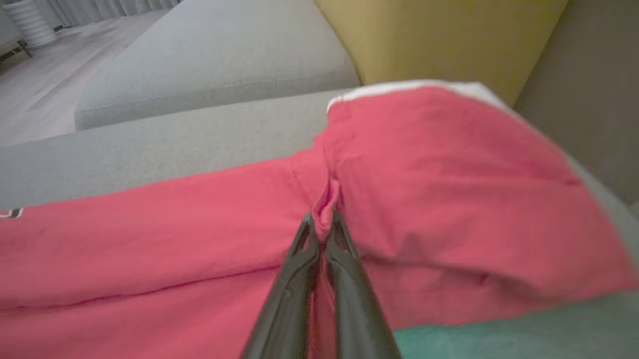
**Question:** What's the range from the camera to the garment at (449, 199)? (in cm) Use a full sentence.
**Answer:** The garment at (449, 199) has a depth from the camera of 12.7 cm.

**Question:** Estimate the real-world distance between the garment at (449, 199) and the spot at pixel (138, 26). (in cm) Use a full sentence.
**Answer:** Going straight from the garment at (449, 199) to the spot at pixel (138, 26) covers 311.8 cm.

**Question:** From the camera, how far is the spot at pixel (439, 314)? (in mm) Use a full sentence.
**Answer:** The spot at pixel (439, 314) is at a depth of 116 mm.

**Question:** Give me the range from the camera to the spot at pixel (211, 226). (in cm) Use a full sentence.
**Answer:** From the lens, the spot at pixel (211, 226) is about 12.9 cm away.

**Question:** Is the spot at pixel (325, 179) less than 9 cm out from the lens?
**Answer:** No.

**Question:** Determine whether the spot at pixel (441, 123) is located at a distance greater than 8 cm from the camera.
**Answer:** Yes.

